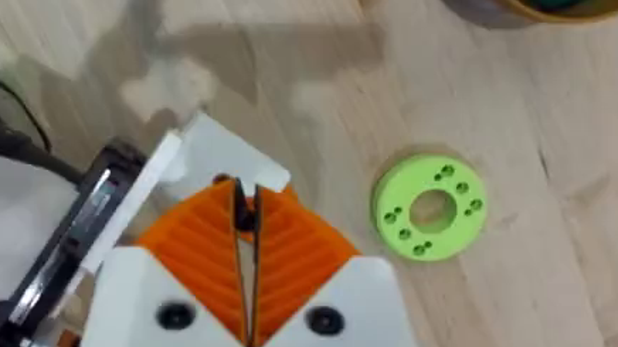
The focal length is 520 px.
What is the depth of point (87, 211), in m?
0.22
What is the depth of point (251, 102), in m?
0.41
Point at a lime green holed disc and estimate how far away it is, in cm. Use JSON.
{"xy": [423, 237], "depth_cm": 41.5}
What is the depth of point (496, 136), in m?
0.41
